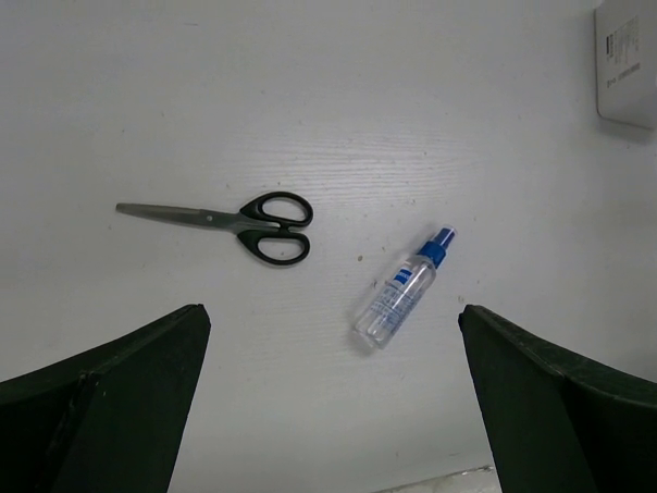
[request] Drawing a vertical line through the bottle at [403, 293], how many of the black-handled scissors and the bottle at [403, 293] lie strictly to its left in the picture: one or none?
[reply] One.
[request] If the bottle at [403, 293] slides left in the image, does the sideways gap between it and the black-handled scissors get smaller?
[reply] Yes.
